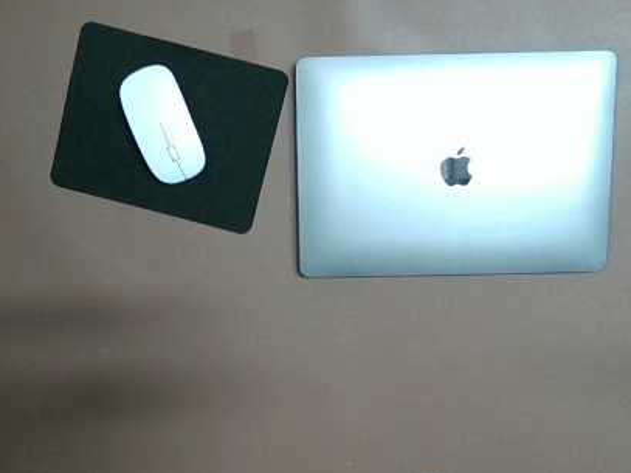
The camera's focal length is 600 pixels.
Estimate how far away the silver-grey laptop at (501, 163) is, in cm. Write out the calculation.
True size ~ 30.2 cm
Endpoints: (299, 167), (612, 161)
Size in the image = sqrt((612 - 299)**2 + (167 - 161)**2) = 313 px
Depth = focal length * true size / size in the image = 600 * 30.2 / 313 = 57.9 cm
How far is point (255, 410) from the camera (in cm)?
62.7
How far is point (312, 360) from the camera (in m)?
0.618
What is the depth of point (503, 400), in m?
0.617
